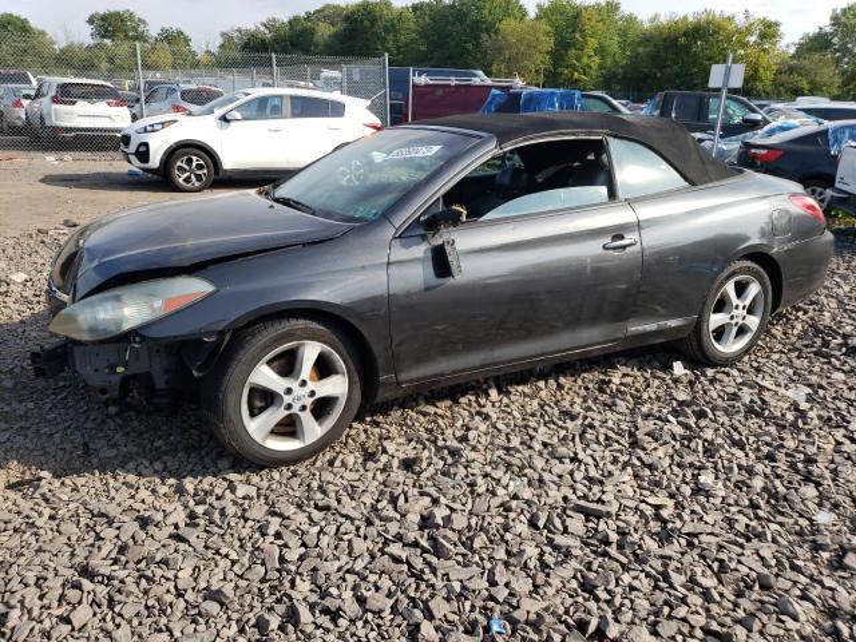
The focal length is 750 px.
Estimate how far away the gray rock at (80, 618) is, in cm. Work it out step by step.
Edges: (71, 625), (91, 608)
Real span ≈ 9.3 cm
Span in pixels = √((91 − 71)² + (625 − 608)²) = 26 px
Distance from the camera = focal length × real span ÷ span in pixels = 750 × 9.3 ÷ 26 = 268.3 cm
